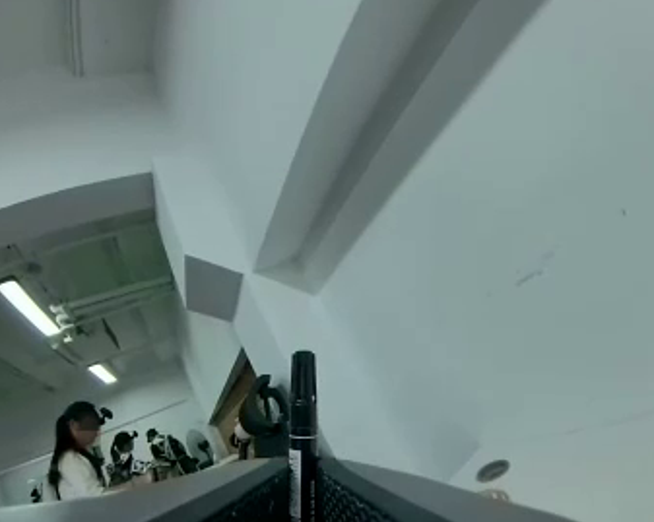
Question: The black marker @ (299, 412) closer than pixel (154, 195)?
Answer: yes

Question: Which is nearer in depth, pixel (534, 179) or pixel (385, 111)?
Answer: pixel (534, 179)

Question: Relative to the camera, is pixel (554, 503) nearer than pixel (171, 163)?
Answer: yes

